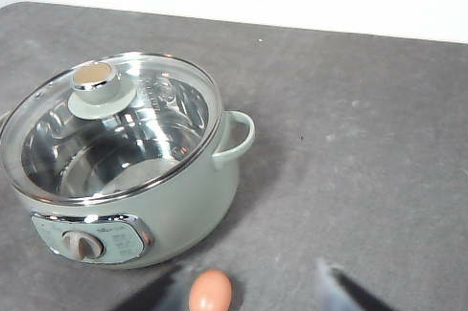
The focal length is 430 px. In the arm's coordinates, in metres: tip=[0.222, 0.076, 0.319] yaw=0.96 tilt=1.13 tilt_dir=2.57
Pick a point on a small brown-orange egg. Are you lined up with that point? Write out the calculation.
Small brown-orange egg: pixel (211, 297)
Spot straight below the gripper: below the image
Gap right in the image ≈ -0.065 m
Gap up in the image ≈ 0.142 m
Image right, in the arm's axes = (cos(yaw), sin(yaw)) = (cos(0.96), sin(0.96)) = (0.574, 0.819)
Image up, in the arm's axes = (-sin(yaw), cos(yaw)) = (-0.819, 0.574)
Move = gap right × image right + gap up × image up = -0.065 × (0.574, 0.819) + 0.142 × (-0.819, 0.574) = (-0.154, 0.028) m
Goal = tip + move = (0.222, 0.076) + (-0.154, 0.028) = (0.068, 0.104) m
Distance to move = √((-0.154)² + 0.028²) = 0.157 m
Lined up (within 0.02 m)? 0.157 ≥ 0.02, so no
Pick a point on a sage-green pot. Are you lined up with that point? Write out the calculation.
Sage-green pot: pixel (180, 208)
Spot straight below the gripper: below the image
Gap right in the image ≈ -0.093 m
Gap up in the image ≈ 0.210 m
Image right, in the arm's axes = (cos(yaw), sin(yaw)) = (cos(0.96), sin(0.96)) = (0.574, 0.819)
Image up, in the arm's axes = (-sin(yaw), cos(yaw)) = (-0.819, 0.574)
Move = gap right × image right + gap up × image up = -0.093 × (0.574, 0.819) + 0.210 × (-0.819, 0.574) = (-0.225, 0.044) m
Goal = tip + move = (0.222, 0.076) + (-0.225, 0.044) = (-0.003, 0.120) m
Distance to move = √((-0.225)² + 0.044²) = 0.229 m
Lined up (within 0.02 m)? 0.229 ≥ 0.02, so no
